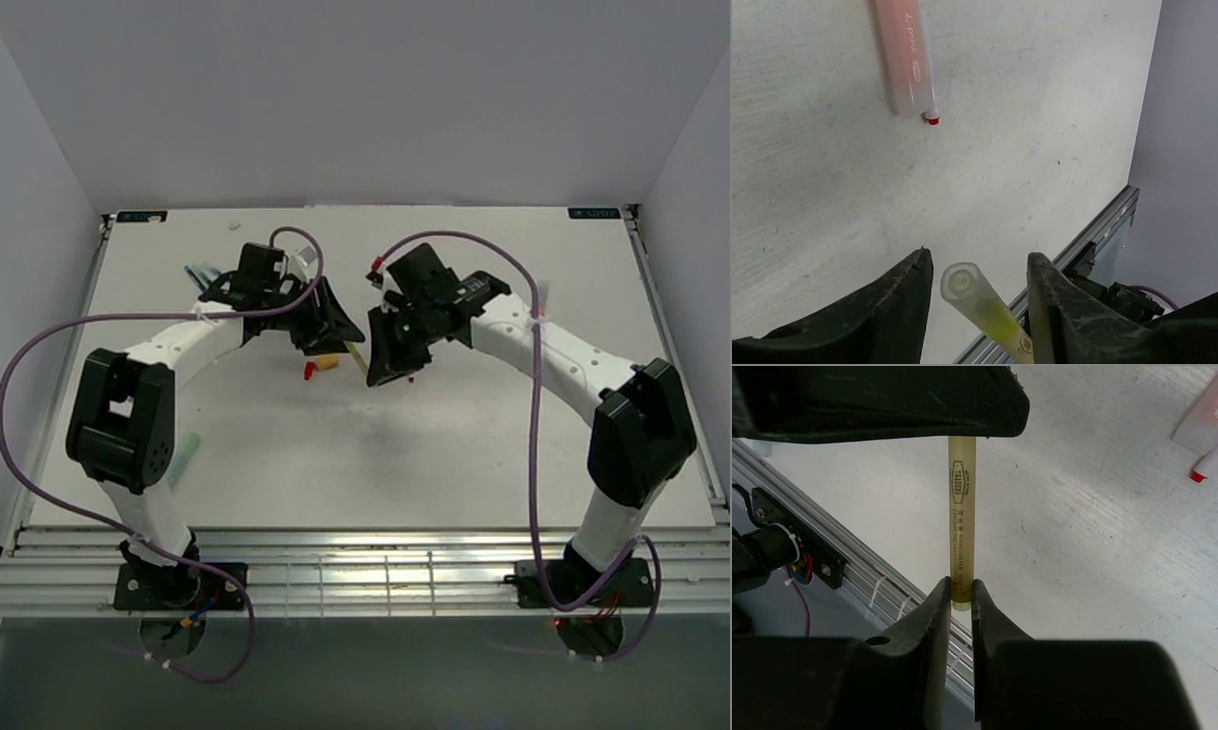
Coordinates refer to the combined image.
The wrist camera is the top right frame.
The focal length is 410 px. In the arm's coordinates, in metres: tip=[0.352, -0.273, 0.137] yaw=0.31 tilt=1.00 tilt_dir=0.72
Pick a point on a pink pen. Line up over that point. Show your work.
Pink pen: at (904, 47)
Spot straight below the gripper: (793, 177)
Offset right in the picture ≈ 0.072 m
Offset up in the picture ≈ 0.057 m
Picture right, in the arm's axes = (cos(yaw), sin(yaw)) = (cos(0.31), sin(0.31)) = (0.952, 0.305)
Picture up, in the arm's axes = (-sin(yaw), cos(yaw)) = (-0.305, 0.952)
Move = offset right × picture right + offset up × picture up = 0.072 × (0.952, 0.305) + 0.057 × (-0.305, 0.952) = (0.051, 0.076) m
Goal = tip + move = (0.352, -0.273) + (0.051, 0.076) = (0.403, -0.197) m
Length of the move = √(0.051² + 0.076²) = 0.092 m
Lined up before moving (within 0.02 m)? 0.092 ≥ 0.02, so no
